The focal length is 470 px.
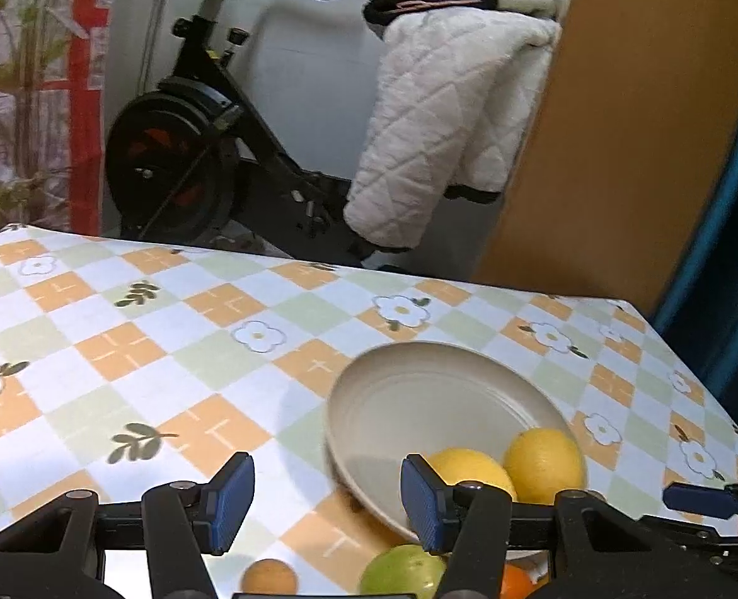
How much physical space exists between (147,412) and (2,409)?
0.356 feet

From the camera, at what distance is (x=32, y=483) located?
209mm

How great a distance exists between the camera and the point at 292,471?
0.277m

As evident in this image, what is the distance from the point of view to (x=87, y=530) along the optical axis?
0.226 ft

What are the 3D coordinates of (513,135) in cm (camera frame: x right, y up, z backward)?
(27.8, 31.6, -83.4)

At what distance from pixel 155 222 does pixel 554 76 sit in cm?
112.5

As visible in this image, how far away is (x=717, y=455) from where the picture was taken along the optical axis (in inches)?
15.73

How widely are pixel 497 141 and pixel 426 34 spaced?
0.811ft

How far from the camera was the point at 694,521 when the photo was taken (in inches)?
12.04

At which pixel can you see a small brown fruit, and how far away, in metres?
(270, 577), 0.193 metres

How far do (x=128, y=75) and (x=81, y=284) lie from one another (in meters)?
1.240

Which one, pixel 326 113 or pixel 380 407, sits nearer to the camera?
pixel 380 407

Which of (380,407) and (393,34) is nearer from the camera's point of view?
(380,407)

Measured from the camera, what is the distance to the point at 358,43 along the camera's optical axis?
1205 mm

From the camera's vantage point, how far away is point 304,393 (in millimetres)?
340

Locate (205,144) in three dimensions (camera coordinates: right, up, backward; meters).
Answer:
(-0.404, 0.404, -1.105)

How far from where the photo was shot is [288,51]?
1261 millimetres

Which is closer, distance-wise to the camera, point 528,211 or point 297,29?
point 528,211
